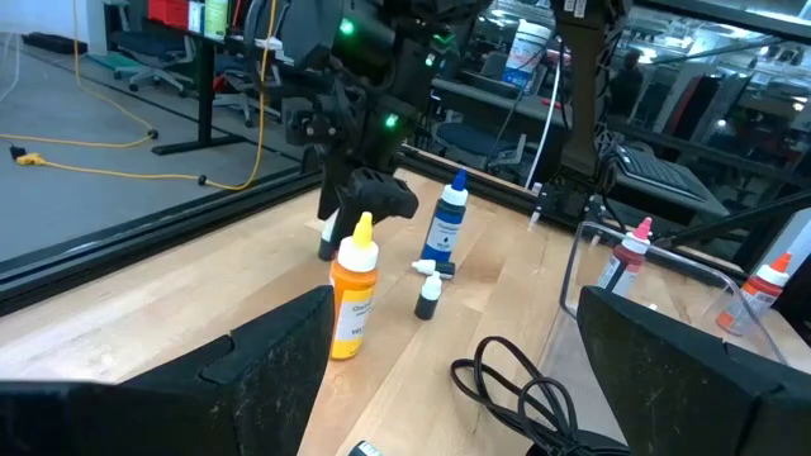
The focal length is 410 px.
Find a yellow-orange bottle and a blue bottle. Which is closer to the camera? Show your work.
Yellow-orange bottle: pixel (352, 272), depth ~ 29.3 cm
Blue bottle: pixel (449, 213), depth ~ 45.6 cm
Comparison: 29.3 < 45.6
Closer to the camera: yellow-orange bottle
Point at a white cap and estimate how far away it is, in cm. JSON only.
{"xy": [432, 286], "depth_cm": 39.8}
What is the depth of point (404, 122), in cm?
35.3
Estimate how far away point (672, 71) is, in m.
3.110
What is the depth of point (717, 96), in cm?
307.1
